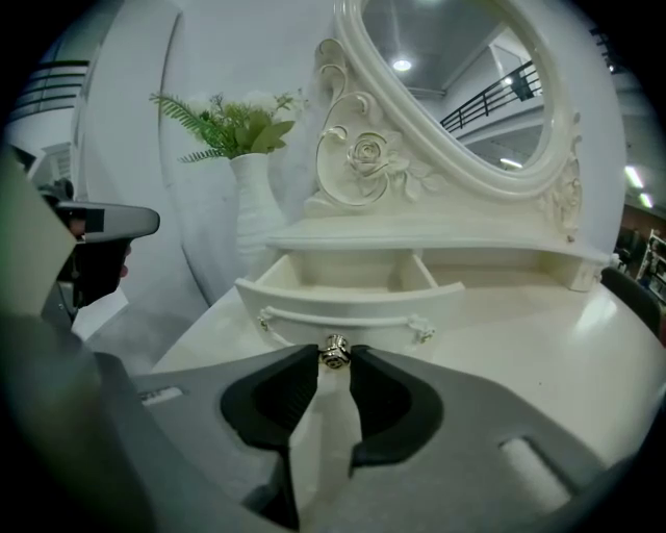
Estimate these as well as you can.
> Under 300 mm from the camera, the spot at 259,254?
yes
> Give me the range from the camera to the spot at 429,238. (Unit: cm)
Roughly 13.6 cm from the viewpoint.
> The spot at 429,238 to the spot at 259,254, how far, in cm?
They're about 20.9 cm apart.
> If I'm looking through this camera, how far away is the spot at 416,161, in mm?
205 mm.
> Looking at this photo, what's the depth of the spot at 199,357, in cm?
Its depth is about 14.5 cm.
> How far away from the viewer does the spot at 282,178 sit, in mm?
283 mm or so.
